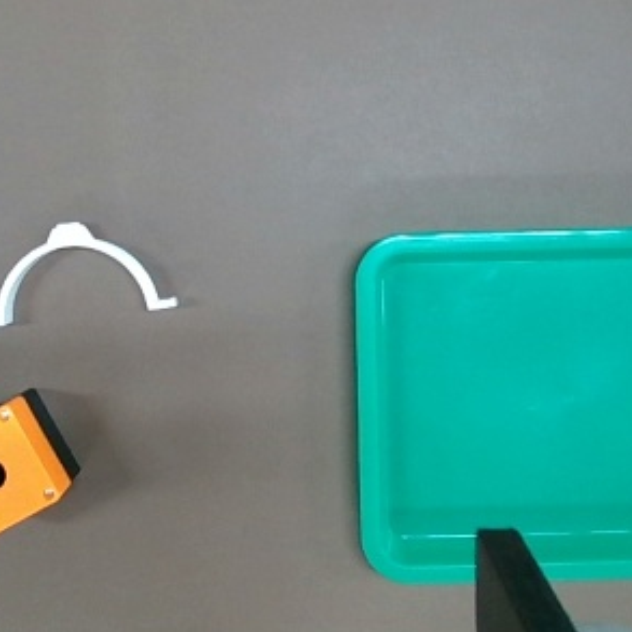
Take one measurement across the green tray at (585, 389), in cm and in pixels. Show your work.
Actual size ≈ 25.9 cm
Edge pixels: (577, 231), (584, 576)
Size in the image = √((584 − 577)² + (576 − 231)²) = 345 px
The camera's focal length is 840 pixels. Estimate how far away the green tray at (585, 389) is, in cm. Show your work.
Distance = focal length × actual size / size in the image = 840 × 25.9 / 345 = 63.1 cm
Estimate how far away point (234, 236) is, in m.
0.644
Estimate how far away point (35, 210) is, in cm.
64.4
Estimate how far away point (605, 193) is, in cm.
64.0
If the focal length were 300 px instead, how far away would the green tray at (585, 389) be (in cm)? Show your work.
Distance = focal length × actual size / size in the image = 300 × 25.9 / 345 = 22.5 cm
